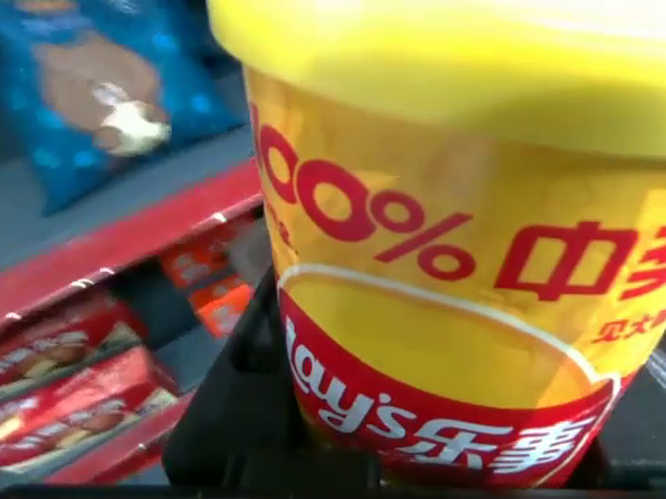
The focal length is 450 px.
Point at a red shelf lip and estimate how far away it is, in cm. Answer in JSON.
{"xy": [47, 277], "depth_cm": 40.2}
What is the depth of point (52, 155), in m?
0.395
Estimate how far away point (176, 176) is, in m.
0.444
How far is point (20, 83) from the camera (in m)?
0.386
